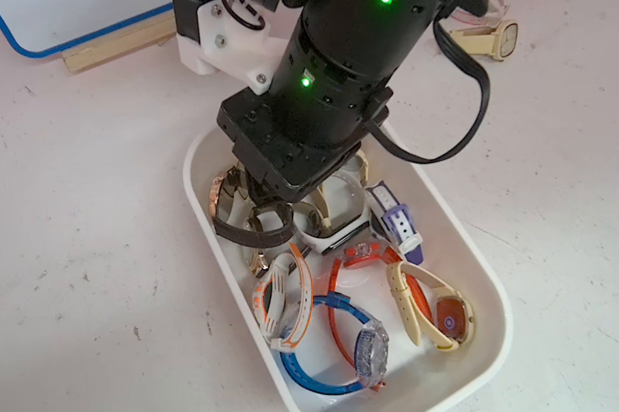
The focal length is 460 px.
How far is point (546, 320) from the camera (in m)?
0.362
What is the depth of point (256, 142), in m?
0.271
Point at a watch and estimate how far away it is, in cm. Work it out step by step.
Pixel: (395, 216)
Edges: (376, 184), (414, 263)
Size in pixels = sqrt((414 - 376)^2 + (263 - 184)^2) = 88 px
Real size: about 6.2 cm
Depth = focal length * real size / size in pixels = 460 * 6.2 / 88 = 32.4 cm
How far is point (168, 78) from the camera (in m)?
0.452
